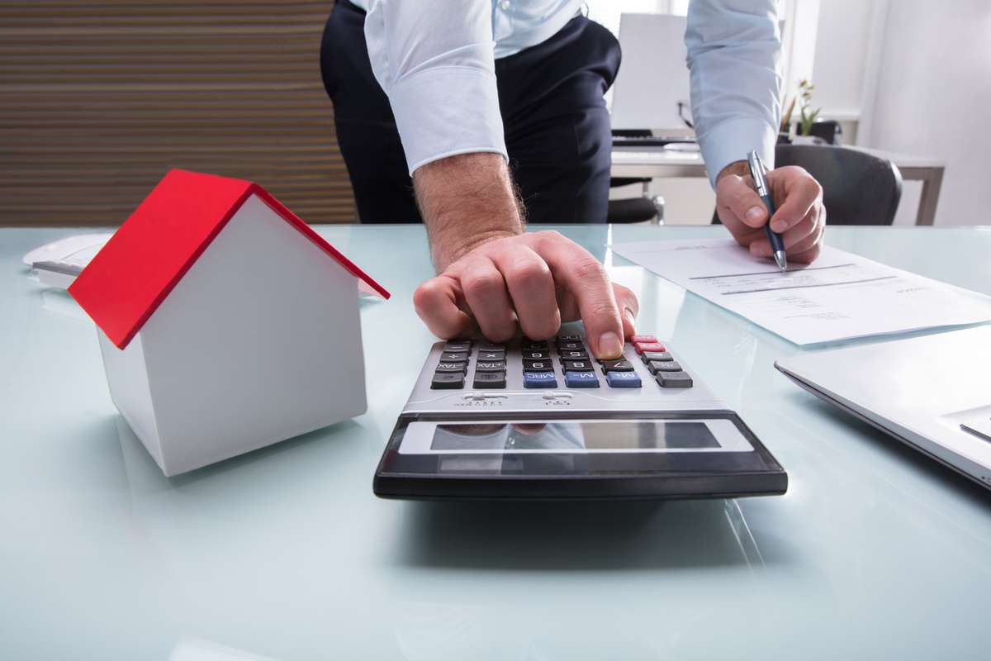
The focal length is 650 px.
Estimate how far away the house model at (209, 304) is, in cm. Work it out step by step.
Edge pixels: (128, 217), (361, 415)
Real size ≈ 12.3 cm
Apparent size = √((361 - 128)² + (415 - 217)²) = 306 px
Depth = focal length × real size / apparent size = 650 × 12.3 / 306 = 26.1 cm
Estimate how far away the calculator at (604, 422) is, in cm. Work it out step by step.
Edge pixels: (374, 474), (787, 474)
Real size ≈ 15.3 cm
Apparent size = 787 - 374 = 413 px
Depth = focal length × real size / apparent size = 650 × 15.3 / 413 = 24.1 cm
